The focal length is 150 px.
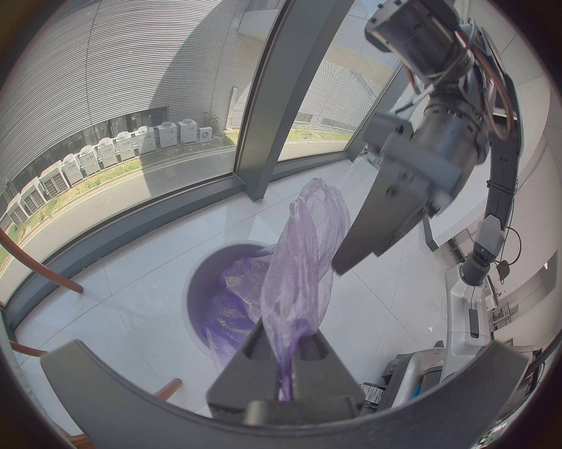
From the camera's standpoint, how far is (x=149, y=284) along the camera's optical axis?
0.35 m

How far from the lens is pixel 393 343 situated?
1.609ft

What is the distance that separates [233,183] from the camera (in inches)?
25.10

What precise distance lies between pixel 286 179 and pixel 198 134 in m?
0.56

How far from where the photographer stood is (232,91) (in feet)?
1.23

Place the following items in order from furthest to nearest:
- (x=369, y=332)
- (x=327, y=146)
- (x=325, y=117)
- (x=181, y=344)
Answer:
(x=327, y=146)
(x=325, y=117)
(x=369, y=332)
(x=181, y=344)

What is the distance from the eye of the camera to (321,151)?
1.20 m

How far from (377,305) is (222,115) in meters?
1.01

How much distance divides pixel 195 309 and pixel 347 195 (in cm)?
111.9

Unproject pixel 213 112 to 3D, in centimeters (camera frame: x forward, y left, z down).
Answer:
(39.8, 21.8, -36.1)

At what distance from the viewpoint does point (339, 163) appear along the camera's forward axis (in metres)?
1.41

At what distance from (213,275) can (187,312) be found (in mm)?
107

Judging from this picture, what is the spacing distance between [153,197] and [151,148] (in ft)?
0.61

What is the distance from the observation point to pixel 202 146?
46.6 centimetres

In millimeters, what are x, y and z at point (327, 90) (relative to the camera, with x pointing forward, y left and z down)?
(644, -256, -735)

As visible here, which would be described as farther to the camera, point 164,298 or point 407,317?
point 407,317

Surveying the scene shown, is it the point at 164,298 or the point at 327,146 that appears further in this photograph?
the point at 327,146

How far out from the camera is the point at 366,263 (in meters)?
0.73

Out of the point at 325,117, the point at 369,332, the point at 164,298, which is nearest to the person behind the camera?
the point at 164,298

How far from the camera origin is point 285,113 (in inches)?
15.56

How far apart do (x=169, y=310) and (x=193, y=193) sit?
0.41 m

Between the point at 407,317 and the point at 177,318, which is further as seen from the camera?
the point at 407,317

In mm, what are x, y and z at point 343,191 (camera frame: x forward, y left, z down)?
(1085, -471, -247)
